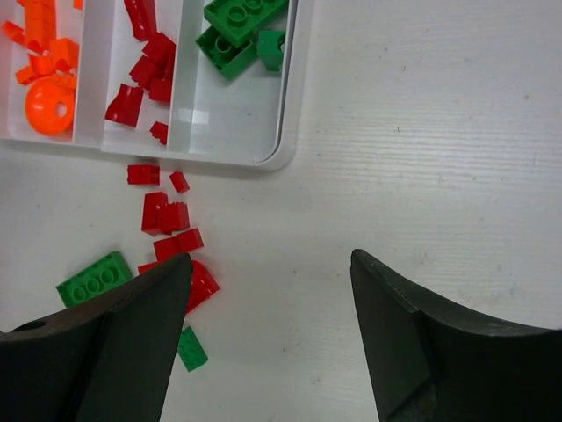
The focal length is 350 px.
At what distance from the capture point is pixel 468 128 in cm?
24.3

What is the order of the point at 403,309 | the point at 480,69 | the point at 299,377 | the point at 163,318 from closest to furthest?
the point at 403,309, the point at 163,318, the point at 480,69, the point at 299,377

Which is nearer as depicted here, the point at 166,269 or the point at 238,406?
the point at 166,269

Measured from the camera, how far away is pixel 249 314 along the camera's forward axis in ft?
0.906

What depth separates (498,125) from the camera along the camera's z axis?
239 millimetres

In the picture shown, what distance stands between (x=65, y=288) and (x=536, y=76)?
398 mm

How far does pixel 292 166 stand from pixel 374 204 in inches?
2.65

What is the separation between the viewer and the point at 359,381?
0.262 meters

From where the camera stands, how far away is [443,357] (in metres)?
0.064

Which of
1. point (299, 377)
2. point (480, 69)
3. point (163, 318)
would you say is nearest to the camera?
point (163, 318)

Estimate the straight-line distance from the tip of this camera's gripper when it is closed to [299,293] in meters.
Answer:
0.128

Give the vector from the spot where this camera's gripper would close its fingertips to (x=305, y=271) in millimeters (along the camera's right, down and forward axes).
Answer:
(22, 25, 118)

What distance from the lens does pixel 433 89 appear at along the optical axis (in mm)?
246

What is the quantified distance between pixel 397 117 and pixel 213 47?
5.64 inches

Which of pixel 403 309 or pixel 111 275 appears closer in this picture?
pixel 403 309

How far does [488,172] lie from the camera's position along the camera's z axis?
241mm

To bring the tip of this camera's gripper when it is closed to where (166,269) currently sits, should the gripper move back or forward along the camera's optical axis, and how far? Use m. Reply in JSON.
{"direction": "back", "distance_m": 0.030}

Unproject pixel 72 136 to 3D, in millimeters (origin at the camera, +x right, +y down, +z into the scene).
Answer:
(-176, -64, 288)

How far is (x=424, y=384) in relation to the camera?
0.238 ft

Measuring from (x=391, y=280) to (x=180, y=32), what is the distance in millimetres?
228

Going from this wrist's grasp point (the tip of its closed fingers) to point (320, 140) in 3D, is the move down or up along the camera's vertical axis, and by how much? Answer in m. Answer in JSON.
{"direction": "up", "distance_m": 0.074}

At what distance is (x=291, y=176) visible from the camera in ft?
0.874

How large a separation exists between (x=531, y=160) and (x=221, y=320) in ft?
0.841

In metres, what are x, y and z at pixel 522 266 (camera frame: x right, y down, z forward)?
(0.166, 0.037, 0.239)

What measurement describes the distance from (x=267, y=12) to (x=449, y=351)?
244 millimetres

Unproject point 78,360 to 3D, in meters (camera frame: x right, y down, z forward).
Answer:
(-0.040, 0.029, 0.067)

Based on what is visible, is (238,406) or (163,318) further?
(238,406)
